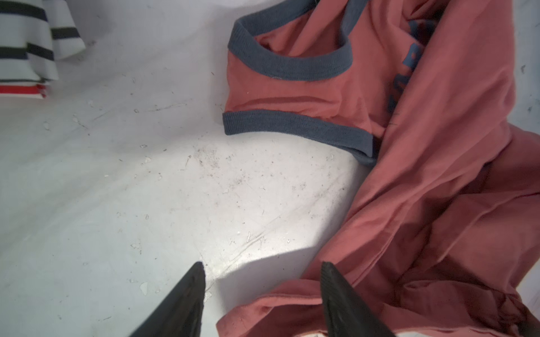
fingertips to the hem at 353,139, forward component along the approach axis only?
approx. 10.9 centimeters

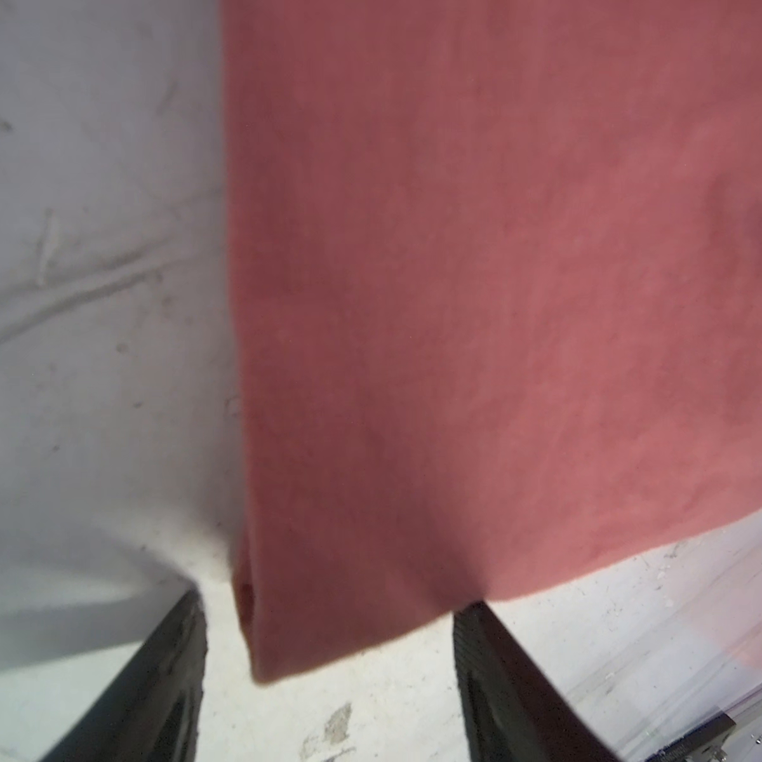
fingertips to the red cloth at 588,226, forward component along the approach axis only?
approx. 0.8 centimeters

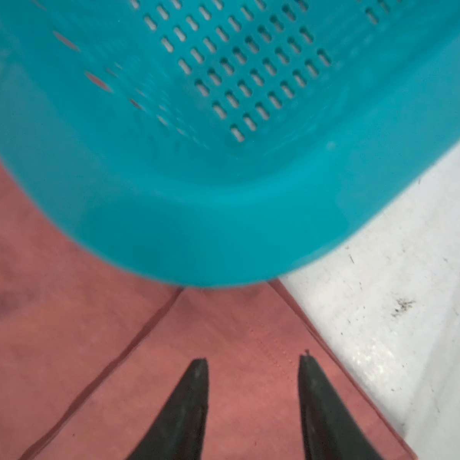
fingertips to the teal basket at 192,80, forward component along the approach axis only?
approx. 10.1 centimeters

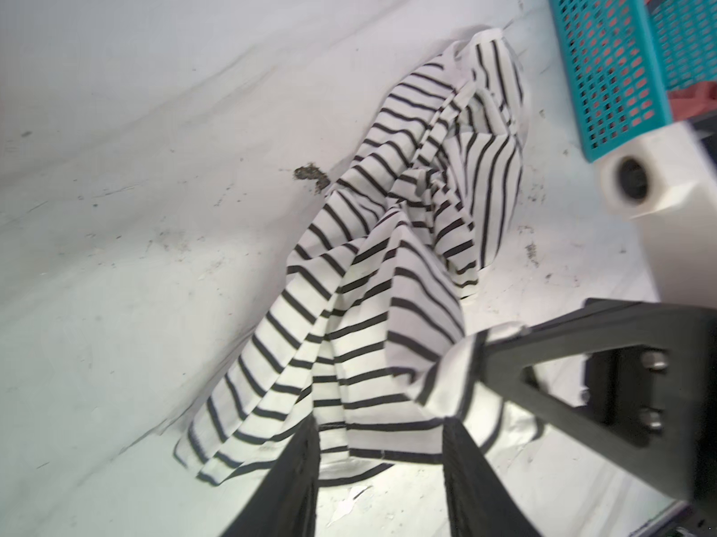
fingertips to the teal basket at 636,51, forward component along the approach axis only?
approx. 30.7 centimeters

